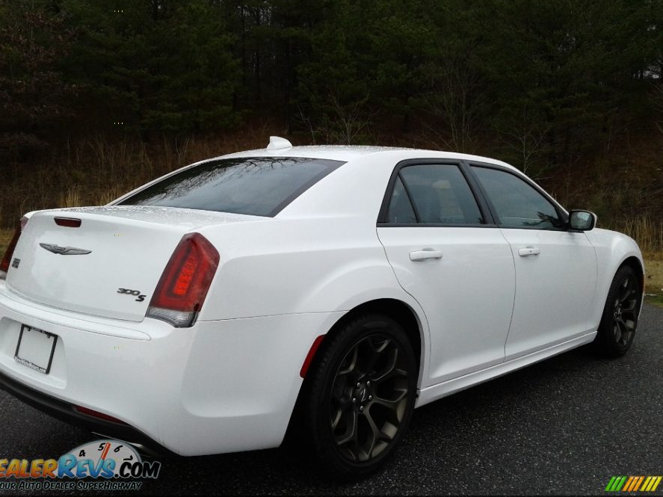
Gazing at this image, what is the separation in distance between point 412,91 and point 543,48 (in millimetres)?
7923

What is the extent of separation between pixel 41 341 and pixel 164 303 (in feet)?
2.10

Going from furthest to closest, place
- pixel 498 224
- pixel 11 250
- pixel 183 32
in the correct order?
pixel 183 32 > pixel 498 224 > pixel 11 250

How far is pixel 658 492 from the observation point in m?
2.82

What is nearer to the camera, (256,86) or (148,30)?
(148,30)

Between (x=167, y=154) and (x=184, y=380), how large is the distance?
29.0 m

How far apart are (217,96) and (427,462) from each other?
92.8 ft

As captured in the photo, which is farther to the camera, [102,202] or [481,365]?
[102,202]

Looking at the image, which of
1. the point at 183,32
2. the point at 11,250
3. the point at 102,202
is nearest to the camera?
the point at 11,250

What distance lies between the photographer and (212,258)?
2.32 m

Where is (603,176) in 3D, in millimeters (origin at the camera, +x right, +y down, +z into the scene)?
(13170, -3477, 29670)

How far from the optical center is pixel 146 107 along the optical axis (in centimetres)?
2916

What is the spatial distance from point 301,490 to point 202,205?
141 cm

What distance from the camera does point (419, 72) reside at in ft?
103

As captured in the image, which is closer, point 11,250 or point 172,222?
point 172,222

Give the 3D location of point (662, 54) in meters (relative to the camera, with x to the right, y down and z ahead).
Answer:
(14.90, -8.75, 27.56)

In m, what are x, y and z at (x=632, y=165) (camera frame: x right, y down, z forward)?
(14.87, -4.10, 30.26)

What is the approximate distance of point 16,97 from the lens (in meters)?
27.7

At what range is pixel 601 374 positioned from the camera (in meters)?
4.60

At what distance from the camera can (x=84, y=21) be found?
28.5 metres

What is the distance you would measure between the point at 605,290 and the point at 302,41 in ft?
95.4

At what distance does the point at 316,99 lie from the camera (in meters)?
30.1

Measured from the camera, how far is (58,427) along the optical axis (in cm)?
336
